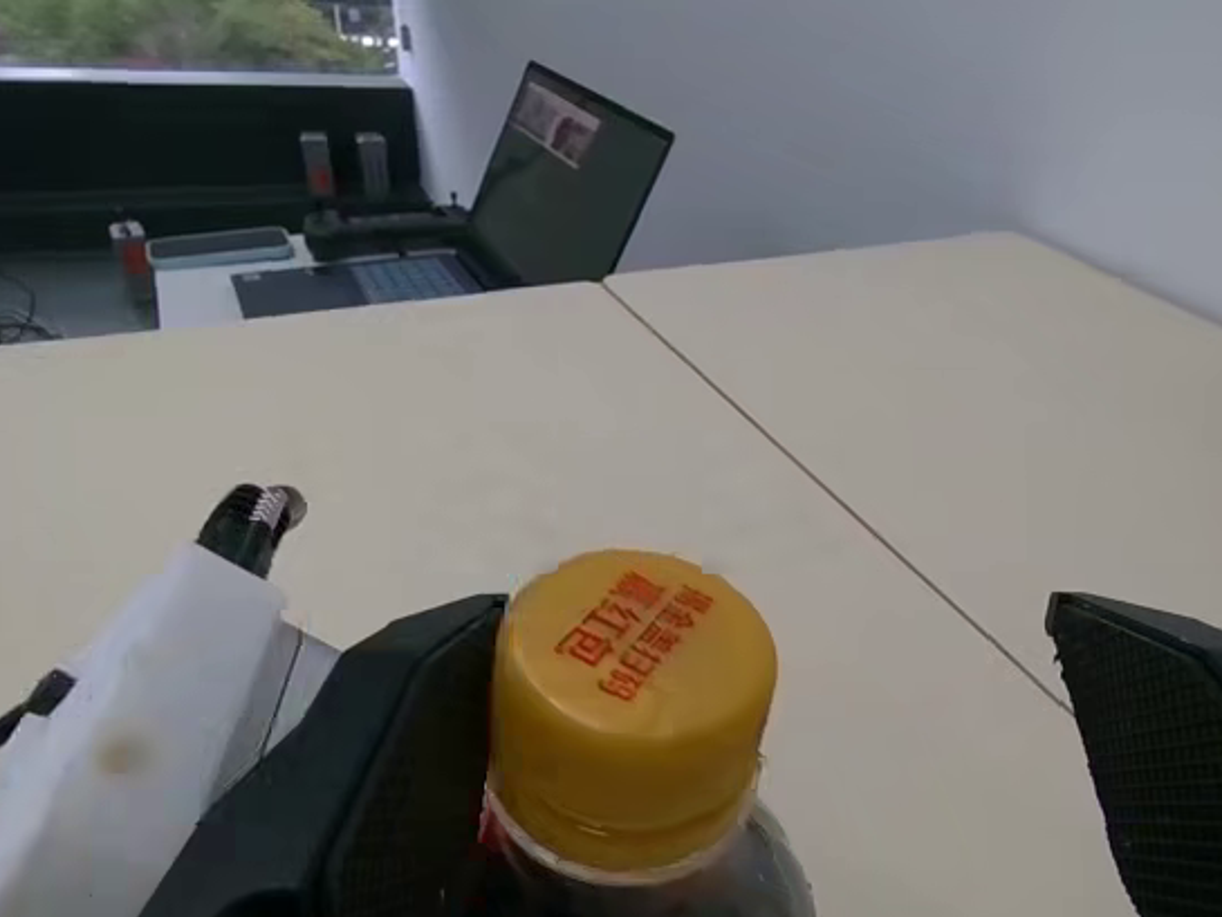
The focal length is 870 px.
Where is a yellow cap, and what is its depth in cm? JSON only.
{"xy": [635, 673], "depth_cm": 8.2}
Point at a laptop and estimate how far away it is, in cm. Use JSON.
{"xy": [575, 135], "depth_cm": 85.2}
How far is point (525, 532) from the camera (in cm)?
35.8
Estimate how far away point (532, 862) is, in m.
0.089
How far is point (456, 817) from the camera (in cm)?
7.8
